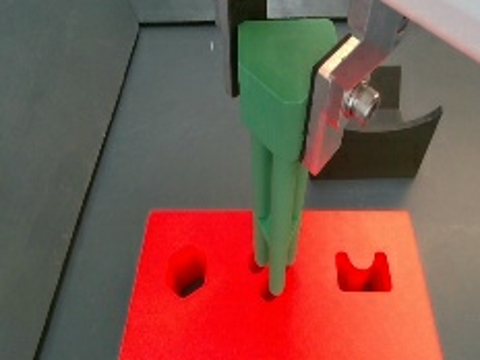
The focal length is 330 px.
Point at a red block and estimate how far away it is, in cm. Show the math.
Location: (352, 344)
Edge pixels: (127, 325), (433, 325)
Span in pixels = 433 - 127 = 306 px
True span ≈ 22.6 cm
Depth = focal length · true span / span in pixels = 330 · 22.6 / 306 = 24.4 cm
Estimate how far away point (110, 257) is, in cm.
32.5
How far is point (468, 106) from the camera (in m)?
0.408
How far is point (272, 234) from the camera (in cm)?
18.7
